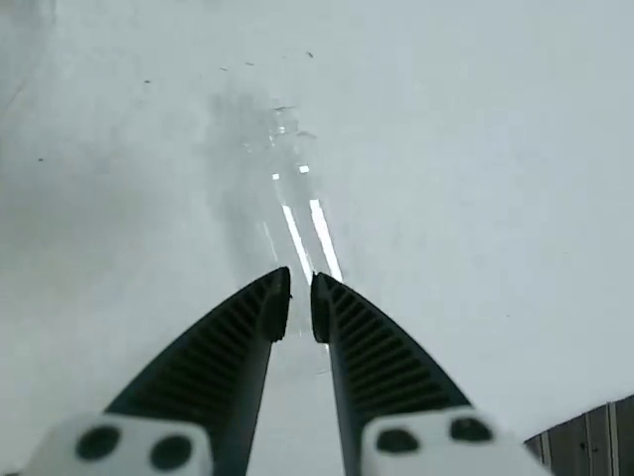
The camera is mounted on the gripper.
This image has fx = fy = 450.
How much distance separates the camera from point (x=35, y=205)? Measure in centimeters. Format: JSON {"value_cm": 18.8}
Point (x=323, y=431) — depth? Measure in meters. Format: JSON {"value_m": 0.232}
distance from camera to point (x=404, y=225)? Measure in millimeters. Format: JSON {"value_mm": 225}
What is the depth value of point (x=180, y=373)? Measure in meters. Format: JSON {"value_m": 0.092}
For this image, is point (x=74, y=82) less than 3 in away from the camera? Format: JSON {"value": false}
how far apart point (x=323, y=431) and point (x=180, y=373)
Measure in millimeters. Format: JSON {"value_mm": 161}
